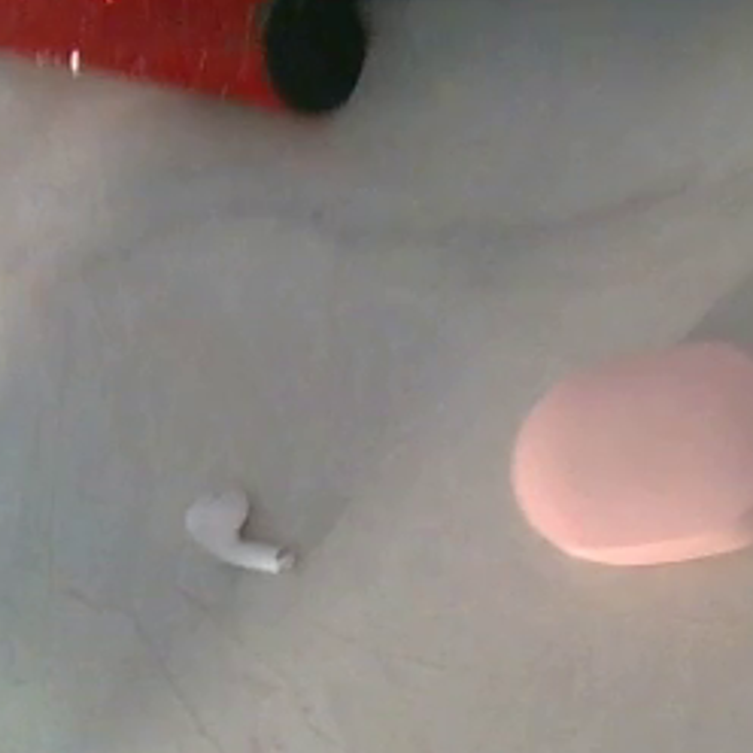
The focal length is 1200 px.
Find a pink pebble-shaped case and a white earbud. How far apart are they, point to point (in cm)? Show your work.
Pink pebble-shaped case: pixel (657, 453), depth: about 23.4 cm
White earbud: pixel (217, 520), depth: about 31.2 cm
Gap in the image plane: about 10.8 cm
Depth gap = 31.2 - 23.4 = 7.8 cm
Total distance = sqrt(gap in the image plane^2 + depth gap^2) = sqrt(10.8^2 + 7.8^2) = 13.3 cm
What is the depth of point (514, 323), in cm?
28.8
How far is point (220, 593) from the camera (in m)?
0.31
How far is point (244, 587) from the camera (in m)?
0.31
